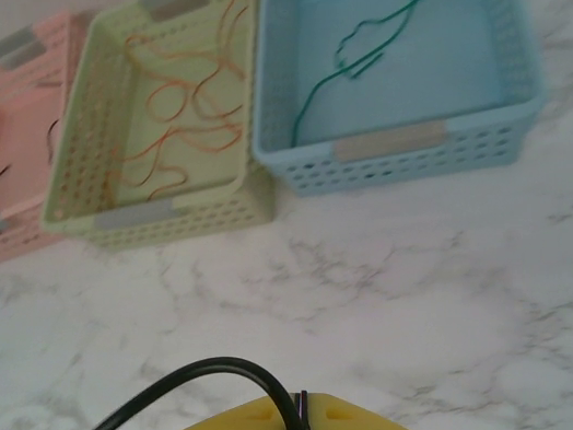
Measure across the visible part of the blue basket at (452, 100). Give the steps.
Real size: about 21.5 cm
Edges: (256, 90), (545, 90)
Apparent size = 545 - 256 = 289 px
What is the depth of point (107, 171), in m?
0.482
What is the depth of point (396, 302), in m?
0.341
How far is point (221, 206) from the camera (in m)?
0.370
